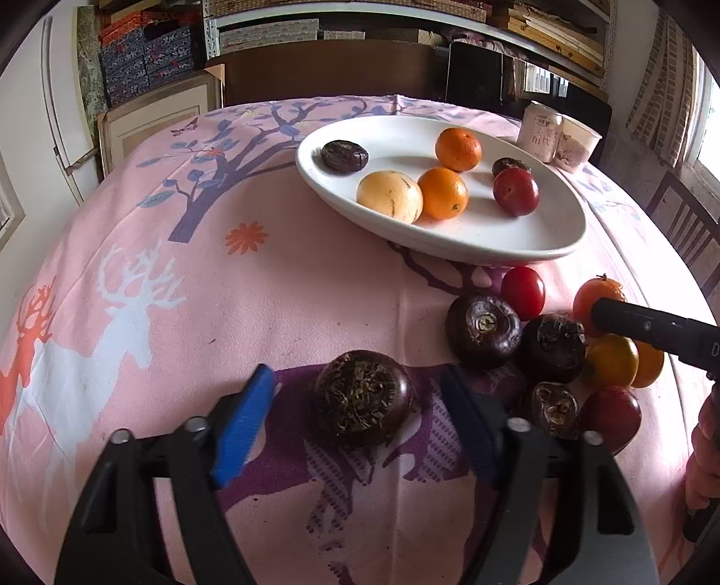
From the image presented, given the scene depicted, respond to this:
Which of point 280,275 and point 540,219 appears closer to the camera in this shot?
point 280,275

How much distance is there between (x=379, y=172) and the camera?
0.16 m

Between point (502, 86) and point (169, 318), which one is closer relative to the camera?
point (169, 318)

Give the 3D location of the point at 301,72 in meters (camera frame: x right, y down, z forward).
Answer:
(-0.218, -0.834, 0.805)

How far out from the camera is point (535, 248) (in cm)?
17.9

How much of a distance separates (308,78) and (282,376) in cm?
111.6

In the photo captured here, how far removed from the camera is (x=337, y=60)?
789 mm

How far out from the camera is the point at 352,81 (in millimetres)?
854

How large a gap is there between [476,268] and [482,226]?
0.04 meters

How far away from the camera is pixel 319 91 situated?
872 millimetres

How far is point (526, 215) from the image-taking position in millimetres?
211

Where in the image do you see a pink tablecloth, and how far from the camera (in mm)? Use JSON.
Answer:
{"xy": [278, 289], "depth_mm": 155}

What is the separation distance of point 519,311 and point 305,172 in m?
0.16

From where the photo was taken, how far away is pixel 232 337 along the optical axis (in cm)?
13.5

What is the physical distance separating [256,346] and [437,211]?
13.7cm

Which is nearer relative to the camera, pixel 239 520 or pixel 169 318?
pixel 239 520

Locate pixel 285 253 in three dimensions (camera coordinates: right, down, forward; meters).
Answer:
(-0.048, -0.025, 0.174)

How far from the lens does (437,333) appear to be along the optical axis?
14.2 centimetres

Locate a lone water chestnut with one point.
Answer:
[362, 398]
